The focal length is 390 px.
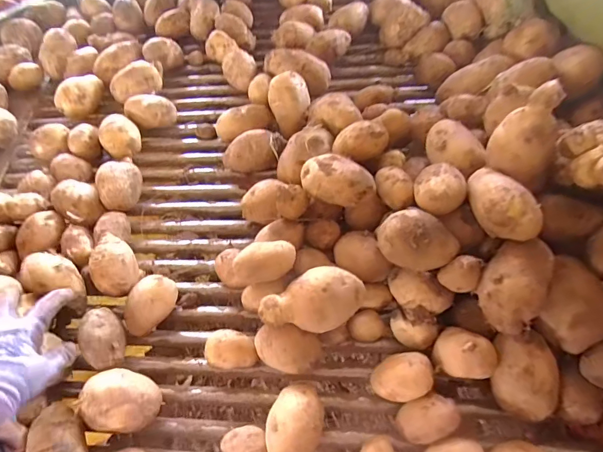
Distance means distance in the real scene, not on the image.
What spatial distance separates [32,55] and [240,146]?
51.5 centimetres

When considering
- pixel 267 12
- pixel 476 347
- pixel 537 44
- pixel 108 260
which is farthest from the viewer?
pixel 267 12

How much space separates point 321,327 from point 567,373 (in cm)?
22.4

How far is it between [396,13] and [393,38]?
0.121ft

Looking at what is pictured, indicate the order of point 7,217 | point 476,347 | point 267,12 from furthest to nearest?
point 267,12 → point 7,217 → point 476,347

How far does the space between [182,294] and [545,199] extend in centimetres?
40.1

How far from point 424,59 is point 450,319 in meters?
0.39

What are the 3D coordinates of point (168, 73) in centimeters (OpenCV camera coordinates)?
(-23.8, -27.1, 66.5)

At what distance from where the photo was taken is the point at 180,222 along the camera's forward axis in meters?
0.52

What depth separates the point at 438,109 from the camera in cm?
52.1

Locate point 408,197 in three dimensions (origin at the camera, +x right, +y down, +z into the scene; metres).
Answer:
(0.114, -0.031, 0.449)

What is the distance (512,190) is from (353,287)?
167mm

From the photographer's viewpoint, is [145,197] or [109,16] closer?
[145,197]

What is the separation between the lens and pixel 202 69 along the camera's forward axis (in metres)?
0.68

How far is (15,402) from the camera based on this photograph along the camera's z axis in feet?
0.92

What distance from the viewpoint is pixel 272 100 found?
565mm

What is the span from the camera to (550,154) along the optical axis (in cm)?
40.1

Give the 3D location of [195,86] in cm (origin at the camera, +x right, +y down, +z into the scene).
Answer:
(-19.1, -24.9, 67.3)

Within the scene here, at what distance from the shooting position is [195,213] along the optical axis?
1.722 feet

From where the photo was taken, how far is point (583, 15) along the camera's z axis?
48.6 cm

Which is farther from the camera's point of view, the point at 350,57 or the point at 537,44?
the point at 350,57

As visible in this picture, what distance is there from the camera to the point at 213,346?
1.308 feet
